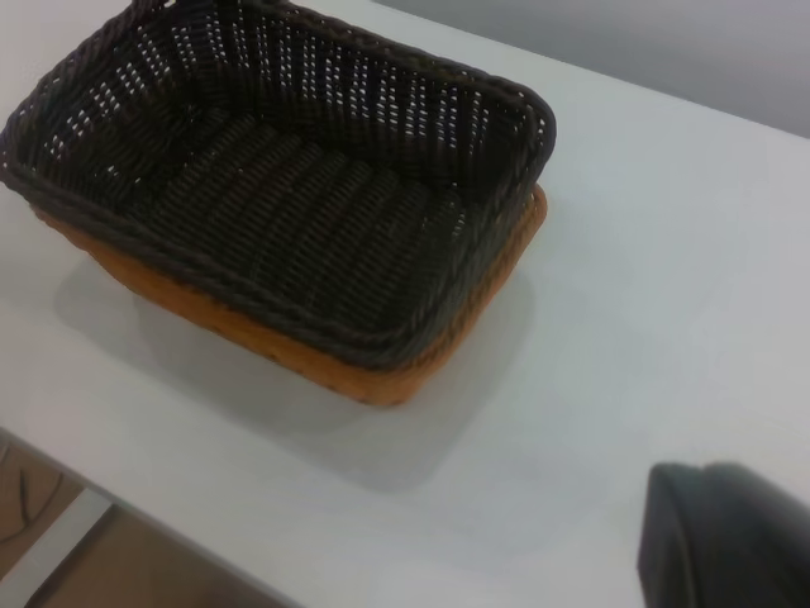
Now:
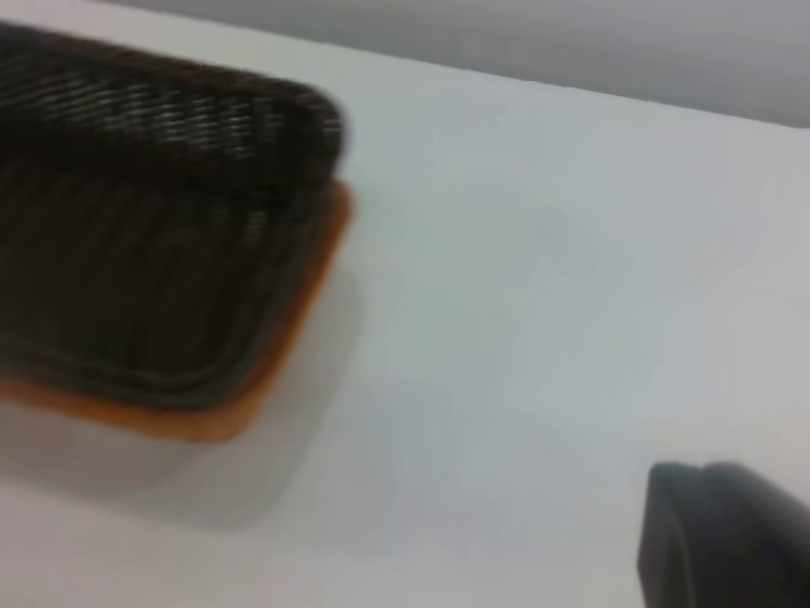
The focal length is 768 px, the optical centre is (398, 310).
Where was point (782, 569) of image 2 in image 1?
on the gripper
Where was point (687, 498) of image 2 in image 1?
on the gripper
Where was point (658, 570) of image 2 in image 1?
on the gripper
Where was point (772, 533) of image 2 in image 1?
on the gripper
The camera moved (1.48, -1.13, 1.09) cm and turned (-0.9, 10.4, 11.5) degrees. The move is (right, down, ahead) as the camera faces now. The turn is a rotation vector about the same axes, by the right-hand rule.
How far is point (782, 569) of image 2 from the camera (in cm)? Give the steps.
Match in image 1: it moves with the camera, so can't triangulate
Depth by eye ~ 9.5 cm
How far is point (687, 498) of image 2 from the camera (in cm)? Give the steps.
Match in image 1: it moves with the camera, so can't triangulate
Depth by eye ~ 10.9 cm
